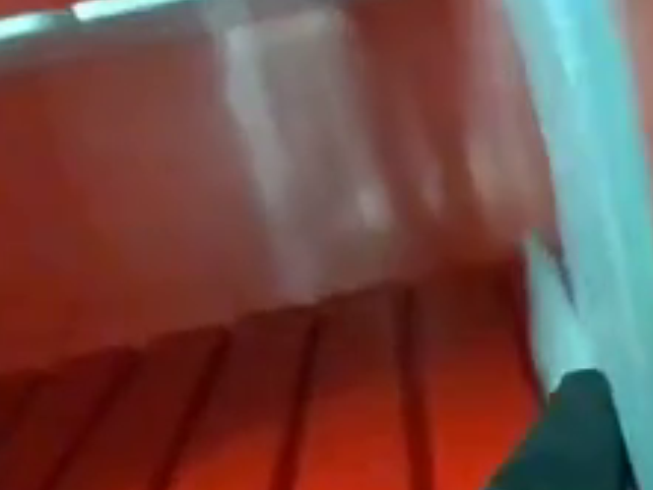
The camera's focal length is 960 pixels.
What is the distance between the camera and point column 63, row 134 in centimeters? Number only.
34.5

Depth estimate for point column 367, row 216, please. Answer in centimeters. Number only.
34.4

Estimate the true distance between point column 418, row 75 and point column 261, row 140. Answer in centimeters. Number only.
5.8

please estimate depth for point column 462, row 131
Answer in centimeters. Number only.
33.4

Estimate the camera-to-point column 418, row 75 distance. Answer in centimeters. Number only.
33.2

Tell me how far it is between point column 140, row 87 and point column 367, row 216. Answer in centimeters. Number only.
8.6

